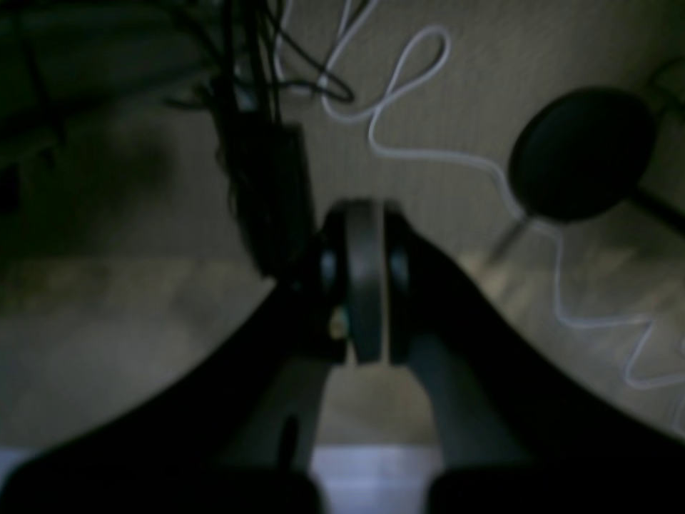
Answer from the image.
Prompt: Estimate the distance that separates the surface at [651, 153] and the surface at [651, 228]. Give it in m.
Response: 0.166 m.

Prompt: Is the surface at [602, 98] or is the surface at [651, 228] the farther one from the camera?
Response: The surface at [651, 228].

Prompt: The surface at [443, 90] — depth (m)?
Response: 0.563 m.

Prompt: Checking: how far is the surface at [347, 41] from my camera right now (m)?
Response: 0.532 m.

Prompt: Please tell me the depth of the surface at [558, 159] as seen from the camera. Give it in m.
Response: 0.644 m.

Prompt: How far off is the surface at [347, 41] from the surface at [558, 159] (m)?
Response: 0.402 m.

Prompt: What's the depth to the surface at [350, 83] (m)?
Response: 0.563 m.

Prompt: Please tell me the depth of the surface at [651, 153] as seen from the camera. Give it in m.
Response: 0.633 m.

